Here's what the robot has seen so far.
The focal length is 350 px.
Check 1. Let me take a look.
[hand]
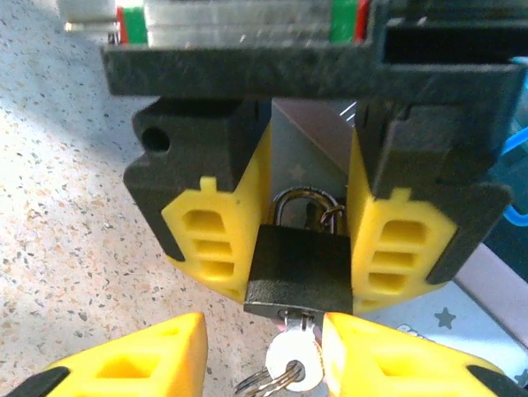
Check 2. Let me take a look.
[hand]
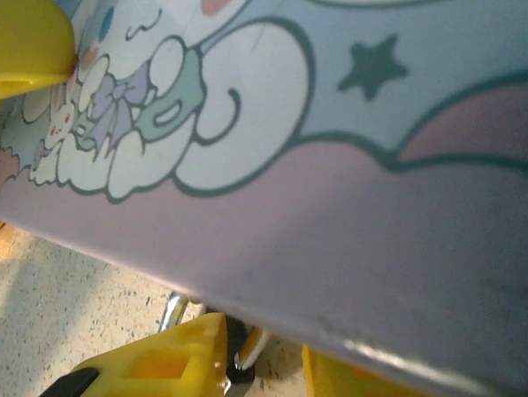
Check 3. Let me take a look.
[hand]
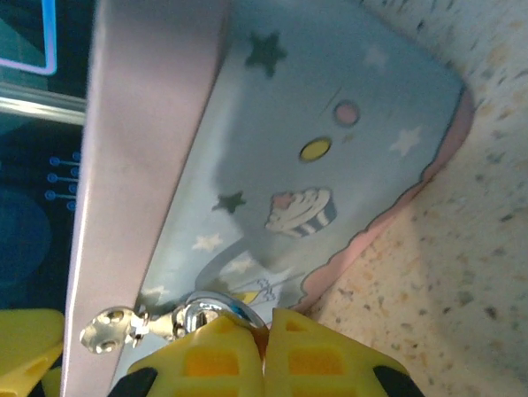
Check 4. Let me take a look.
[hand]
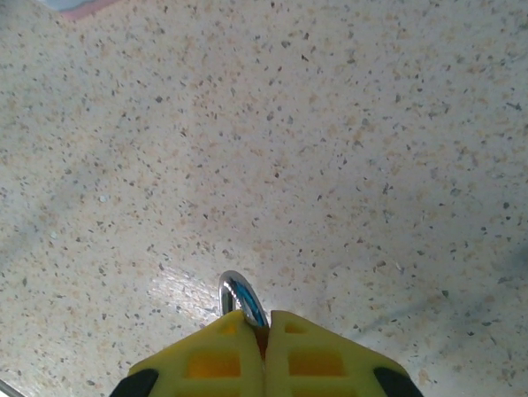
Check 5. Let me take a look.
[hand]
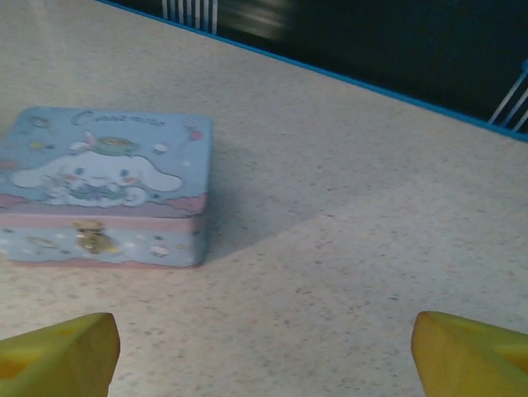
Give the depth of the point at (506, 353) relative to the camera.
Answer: The z-distance from the camera to the point at (506, 353) is 71 mm.
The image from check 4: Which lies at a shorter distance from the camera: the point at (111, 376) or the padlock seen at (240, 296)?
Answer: Between the padlock seen at (240, 296) and the point at (111, 376), the nearer to the camera turns out to be the padlock seen at (240, 296).
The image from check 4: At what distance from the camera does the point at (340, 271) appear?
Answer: The point at (340, 271) has a depth from the camera of 148 mm.
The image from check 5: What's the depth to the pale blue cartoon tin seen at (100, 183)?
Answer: Looking through the camera, the pale blue cartoon tin seen at (100, 183) is about 262 mm away.
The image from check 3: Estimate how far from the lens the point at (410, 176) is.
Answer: Along the camera's viewing axis, the point at (410, 176) is 81 mm out.
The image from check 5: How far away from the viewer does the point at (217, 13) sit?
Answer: From the look of it, the point at (217, 13) is 627 mm from the camera.
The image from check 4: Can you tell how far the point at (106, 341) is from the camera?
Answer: The picture puts the point at (106, 341) at a depth of 184 mm.
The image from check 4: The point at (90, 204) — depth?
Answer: Looking through the camera, the point at (90, 204) is about 192 mm away.
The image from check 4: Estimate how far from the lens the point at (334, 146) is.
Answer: From where the picture was taken, the point at (334, 146) is about 152 mm away.
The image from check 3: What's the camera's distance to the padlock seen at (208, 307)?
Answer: The distance from the camera to the padlock seen at (208, 307) is 89 mm.
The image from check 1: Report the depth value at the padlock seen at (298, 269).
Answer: In camera coordinates, the padlock seen at (298, 269) has a depth of 101 mm.
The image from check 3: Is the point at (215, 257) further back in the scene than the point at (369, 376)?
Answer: yes
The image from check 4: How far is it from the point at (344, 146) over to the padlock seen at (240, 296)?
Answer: The distance separating the point at (344, 146) and the padlock seen at (240, 296) is roughly 88 mm.
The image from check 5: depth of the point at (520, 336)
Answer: Along the camera's viewing axis, the point at (520, 336) is 74 mm out.
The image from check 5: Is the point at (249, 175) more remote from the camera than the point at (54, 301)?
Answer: yes
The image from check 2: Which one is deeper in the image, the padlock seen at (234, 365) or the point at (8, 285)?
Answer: Between the point at (8, 285) and the padlock seen at (234, 365), the one lying at greater depth is the point at (8, 285).
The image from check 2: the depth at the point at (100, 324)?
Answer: The point at (100, 324) sits 180 mm from the camera.
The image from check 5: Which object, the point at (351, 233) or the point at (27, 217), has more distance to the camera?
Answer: For the point at (351, 233) versus the point at (27, 217), the deeper object is the point at (351, 233).
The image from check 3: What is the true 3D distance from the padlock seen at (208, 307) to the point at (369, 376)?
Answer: The estimated distance from the point at (369, 376) to the padlock seen at (208, 307) is 43 mm.
